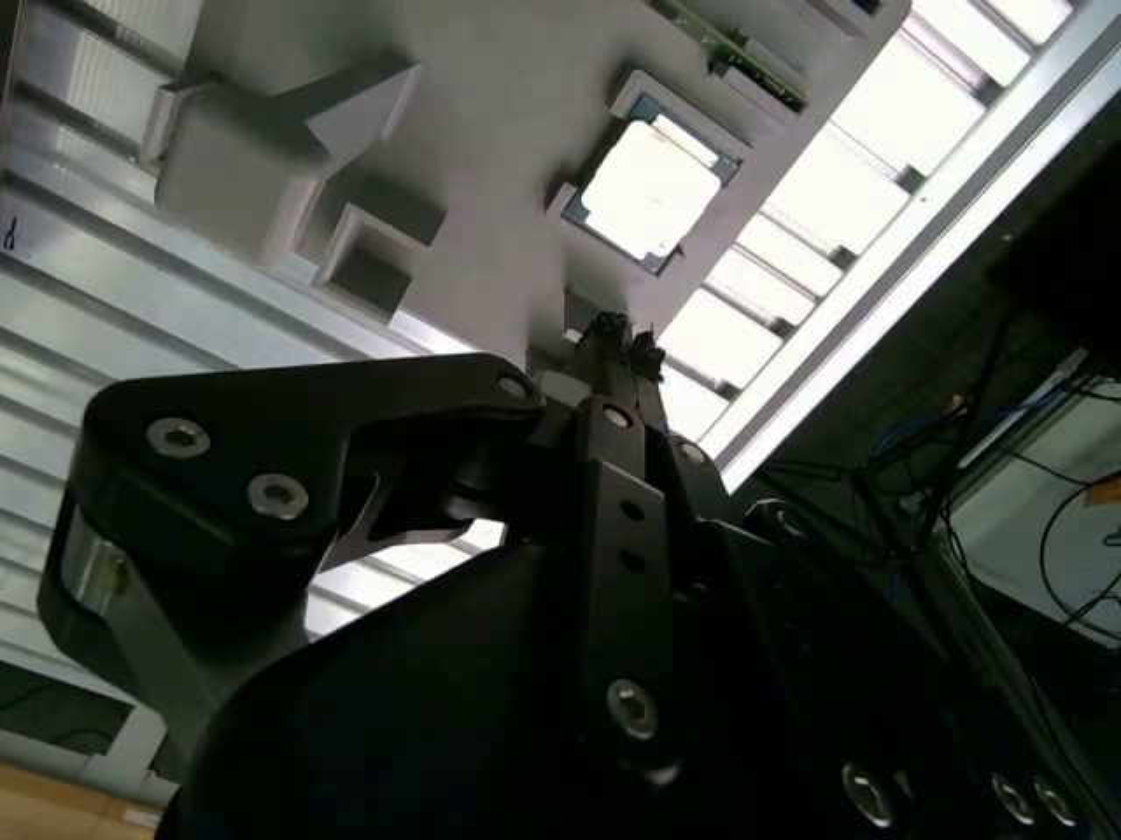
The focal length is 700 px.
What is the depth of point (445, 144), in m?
0.273
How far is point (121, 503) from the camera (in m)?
0.070
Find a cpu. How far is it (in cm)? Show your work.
Location: (652, 184)
Endpoints: (613, 245), (689, 132)
Apparent size = √((689 - 613)² + (245 - 132)²) = 136 px
True size ≈ 5.1 cm
Depth = focal length × true size / apparent size = 700 × 5.1 / 136 = 26.2 cm
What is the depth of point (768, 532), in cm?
11.5
